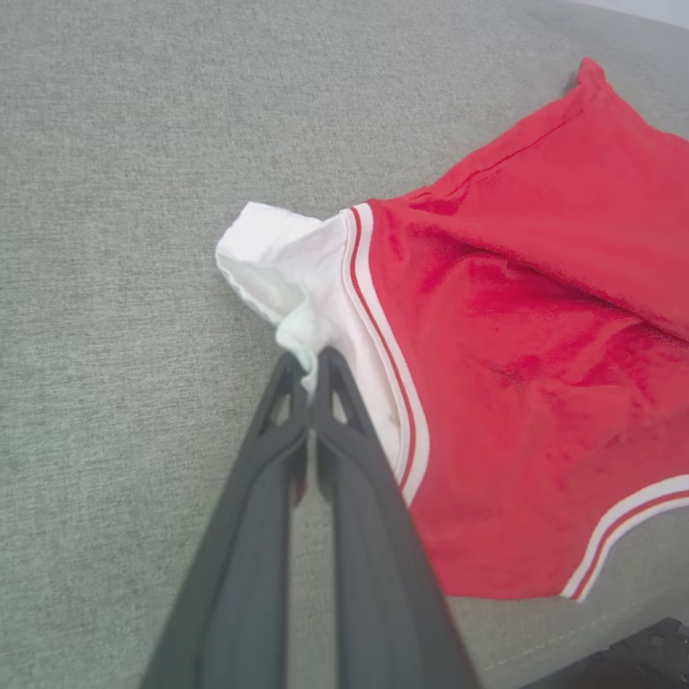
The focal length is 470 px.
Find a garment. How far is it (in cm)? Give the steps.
Position in the image: (605, 345)
Endpoints: (492, 142), (687, 504)
Size in the image = sqrt((687 - 492)^2 + (504 - 142)^2) = 411 px
Physical size ≈ 22.4 cm
Distance = focal length * physical size / size in the image = 470 * 22.4 / 411 = 25.6 cm
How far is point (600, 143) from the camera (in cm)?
30.8
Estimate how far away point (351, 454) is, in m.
0.075
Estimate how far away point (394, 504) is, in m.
0.067
